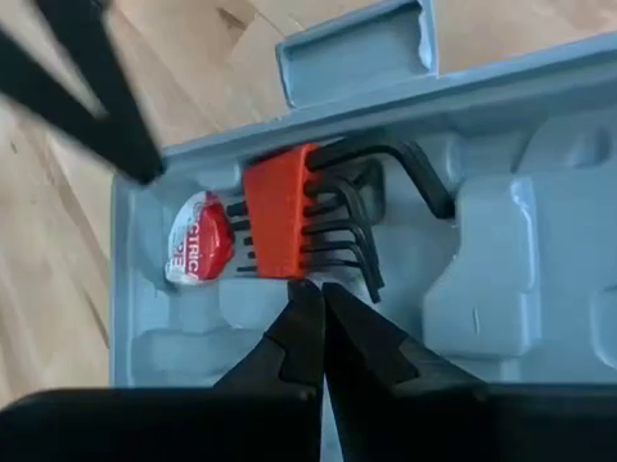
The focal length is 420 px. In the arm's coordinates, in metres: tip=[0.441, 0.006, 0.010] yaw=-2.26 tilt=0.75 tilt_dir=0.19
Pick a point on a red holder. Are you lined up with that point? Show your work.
Red holder: pixel (288, 213)
Where the gripper would land, going straight down: (352, 300)
Error right in the image: about -0.009 m
Error up in the image: about 0.024 m
Image right, in the arm's axes = (cos(yaw), sin(yaw)) = (cos(-2.26), sin(-2.26)) = (-0.636, -0.772)
Image up, in the arm's axes = (-sin(yaw), cos(yaw)) = (0.772, -0.636)
Move = error right * image right + error up * image up = -0.009 * (-0.636, -0.772) + 0.024 * (0.772, -0.636) = (0.024, -0.008) m
Goal = tip + move = (0.441, 0.006) + (0.024, -0.008) = (0.465, -0.002) m
Length of the move = sqrt(0.024^2 + (-0.008)^2) = 0.025 m
Lined up (within 0.02 m)? 0.025 >= 0.02, so no
